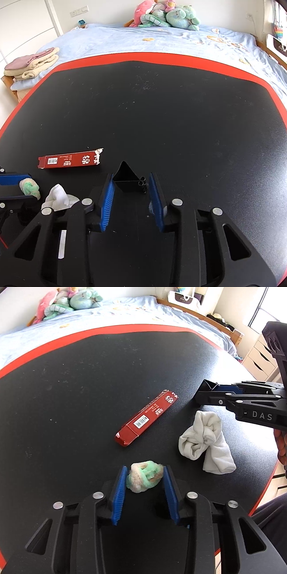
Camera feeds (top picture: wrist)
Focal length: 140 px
- Who is nearer to the camera, pixel (x=81, y=132) or pixel (x=59, y=58)?
- Pixel (x=81, y=132)
- what's the real distance pixel (x=199, y=119) to pixel (x=69, y=151)
- 18.1 cm
- Judge whether pixel (x=199, y=119) lies more than 10 cm away from the camera.
- Yep
